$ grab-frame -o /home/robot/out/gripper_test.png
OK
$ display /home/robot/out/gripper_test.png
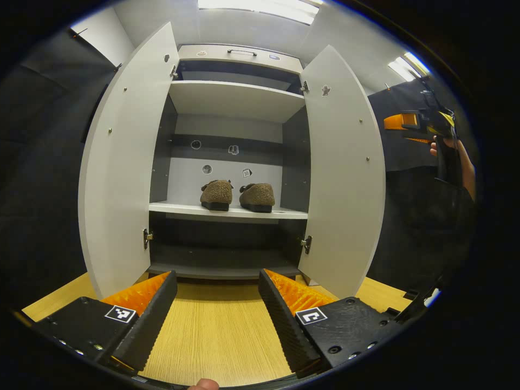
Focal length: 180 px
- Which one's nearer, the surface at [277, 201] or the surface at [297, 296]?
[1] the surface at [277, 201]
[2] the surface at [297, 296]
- [2] the surface at [297, 296]
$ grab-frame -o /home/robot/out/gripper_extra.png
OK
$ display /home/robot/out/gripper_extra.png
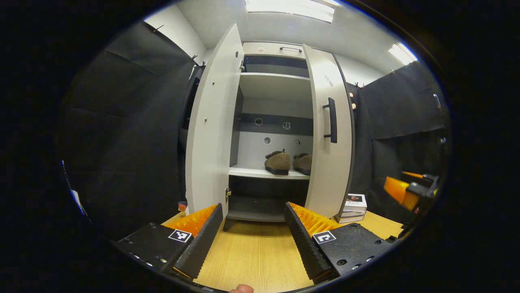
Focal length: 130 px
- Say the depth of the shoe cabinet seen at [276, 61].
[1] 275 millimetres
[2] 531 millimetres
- [2] 531 millimetres
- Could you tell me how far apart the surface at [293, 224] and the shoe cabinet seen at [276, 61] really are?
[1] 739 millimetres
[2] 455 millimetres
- [1] 739 millimetres
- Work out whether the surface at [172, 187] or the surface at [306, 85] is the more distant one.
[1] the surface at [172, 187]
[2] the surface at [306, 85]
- [1] the surface at [172, 187]
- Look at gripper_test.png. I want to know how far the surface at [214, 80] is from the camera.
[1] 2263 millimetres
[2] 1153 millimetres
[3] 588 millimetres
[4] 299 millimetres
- [3] 588 millimetres
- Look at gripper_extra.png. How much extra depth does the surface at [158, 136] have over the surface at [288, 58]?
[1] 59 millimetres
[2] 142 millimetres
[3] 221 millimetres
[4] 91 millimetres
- [2] 142 millimetres
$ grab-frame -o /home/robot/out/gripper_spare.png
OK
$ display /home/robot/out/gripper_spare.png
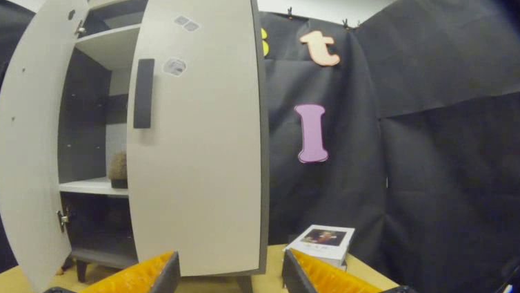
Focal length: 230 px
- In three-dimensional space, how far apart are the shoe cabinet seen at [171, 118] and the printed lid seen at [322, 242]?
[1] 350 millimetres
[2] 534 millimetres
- [2] 534 millimetres
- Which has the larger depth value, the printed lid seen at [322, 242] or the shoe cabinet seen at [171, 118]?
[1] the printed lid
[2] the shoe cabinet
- [1] the printed lid
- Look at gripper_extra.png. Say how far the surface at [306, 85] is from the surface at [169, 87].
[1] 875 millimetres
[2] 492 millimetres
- [1] 875 millimetres
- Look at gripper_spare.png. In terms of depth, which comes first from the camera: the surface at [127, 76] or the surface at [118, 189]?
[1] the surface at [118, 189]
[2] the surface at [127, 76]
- [1] the surface at [118, 189]
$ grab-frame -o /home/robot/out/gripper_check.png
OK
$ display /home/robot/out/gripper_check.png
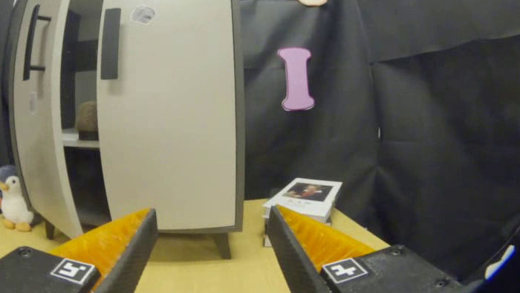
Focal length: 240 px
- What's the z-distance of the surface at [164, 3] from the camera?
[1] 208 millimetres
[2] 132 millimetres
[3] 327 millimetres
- [3] 327 millimetres
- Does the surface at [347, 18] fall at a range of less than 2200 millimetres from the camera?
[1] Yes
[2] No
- [1] Yes
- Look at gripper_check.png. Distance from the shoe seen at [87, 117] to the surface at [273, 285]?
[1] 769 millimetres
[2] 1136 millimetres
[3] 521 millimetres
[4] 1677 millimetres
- [3] 521 millimetres
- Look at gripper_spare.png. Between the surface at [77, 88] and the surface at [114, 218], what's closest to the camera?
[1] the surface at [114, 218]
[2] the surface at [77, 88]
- [2] the surface at [77, 88]
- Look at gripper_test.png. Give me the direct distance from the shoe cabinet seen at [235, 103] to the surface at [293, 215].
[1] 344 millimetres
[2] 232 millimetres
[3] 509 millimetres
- [3] 509 millimetres
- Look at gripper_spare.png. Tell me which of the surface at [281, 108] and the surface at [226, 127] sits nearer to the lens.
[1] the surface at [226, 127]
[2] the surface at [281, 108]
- [1] the surface at [226, 127]
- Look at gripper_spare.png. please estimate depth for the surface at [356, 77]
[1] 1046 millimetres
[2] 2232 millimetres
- [1] 1046 millimetres
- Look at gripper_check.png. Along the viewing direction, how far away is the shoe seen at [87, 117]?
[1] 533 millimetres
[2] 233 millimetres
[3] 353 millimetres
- [3] 353 millimetres
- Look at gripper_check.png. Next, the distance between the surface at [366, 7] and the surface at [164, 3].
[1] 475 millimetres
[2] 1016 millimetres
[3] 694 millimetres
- [2] 1016 millimetres
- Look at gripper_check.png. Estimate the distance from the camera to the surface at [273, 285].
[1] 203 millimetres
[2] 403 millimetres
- [2] 403 millimetres
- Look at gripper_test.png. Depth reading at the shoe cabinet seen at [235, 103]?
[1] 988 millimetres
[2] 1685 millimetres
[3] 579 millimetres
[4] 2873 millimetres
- [3] 579 millimetres
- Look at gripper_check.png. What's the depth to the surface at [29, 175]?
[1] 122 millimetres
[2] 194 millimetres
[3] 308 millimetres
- [3] 308 millimetres
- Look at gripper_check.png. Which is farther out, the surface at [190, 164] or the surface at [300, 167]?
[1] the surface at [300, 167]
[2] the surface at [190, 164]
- [1] the surface at [300, 167]
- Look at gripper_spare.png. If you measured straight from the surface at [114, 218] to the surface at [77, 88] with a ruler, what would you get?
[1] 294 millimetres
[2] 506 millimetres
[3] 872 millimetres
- [2] 506 millimetres
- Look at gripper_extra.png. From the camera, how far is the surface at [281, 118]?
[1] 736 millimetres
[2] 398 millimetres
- [1] 736 millimetres
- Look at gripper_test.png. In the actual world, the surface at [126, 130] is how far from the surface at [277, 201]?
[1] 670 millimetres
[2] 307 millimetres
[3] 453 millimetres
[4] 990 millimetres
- [1] 670 millimetres
